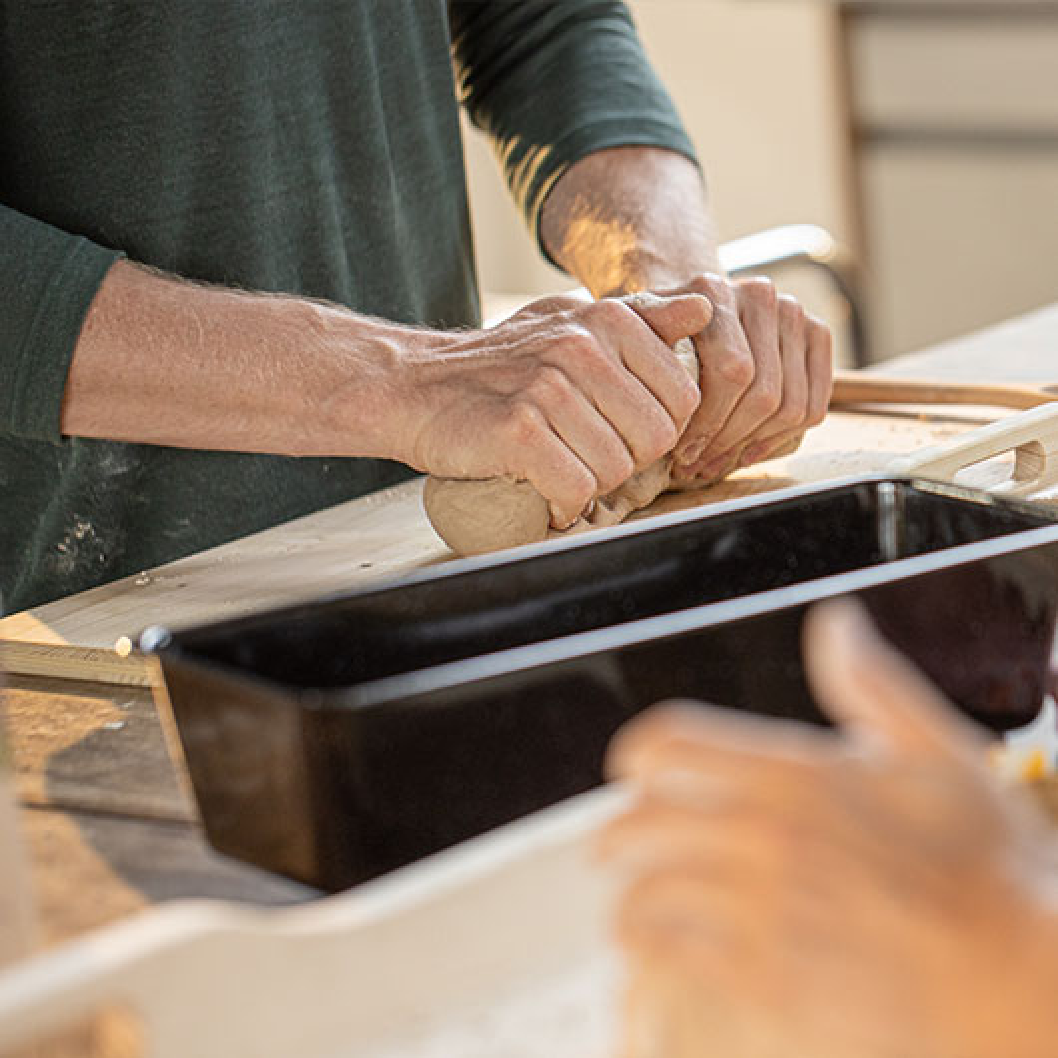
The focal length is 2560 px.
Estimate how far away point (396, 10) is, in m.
1.157
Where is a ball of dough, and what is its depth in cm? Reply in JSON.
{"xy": [486, 514], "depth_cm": 96.9}
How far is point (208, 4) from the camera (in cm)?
107.0
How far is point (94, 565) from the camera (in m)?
1.095
